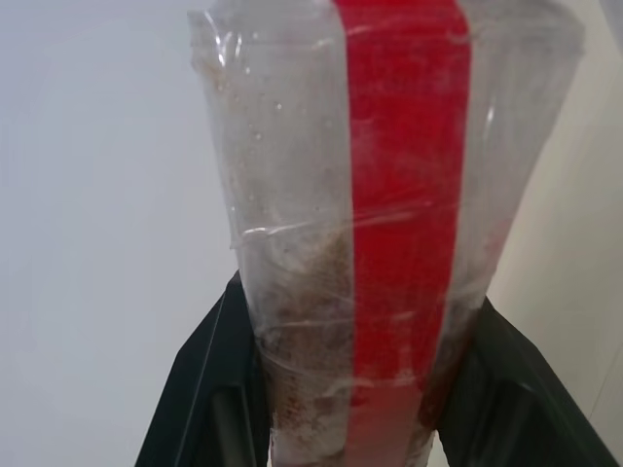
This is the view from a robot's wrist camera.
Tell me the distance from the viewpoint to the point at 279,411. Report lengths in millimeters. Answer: 69 millimeters or so.
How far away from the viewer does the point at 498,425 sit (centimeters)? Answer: It's roughly 6.2 centimeters from the lens.
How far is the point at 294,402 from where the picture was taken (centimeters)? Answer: Looks like 6.7 centimeters.
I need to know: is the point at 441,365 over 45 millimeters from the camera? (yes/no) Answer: yes
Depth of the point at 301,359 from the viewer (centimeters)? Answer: Close to 6.3 centimeters.
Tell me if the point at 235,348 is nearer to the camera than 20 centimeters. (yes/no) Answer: yes
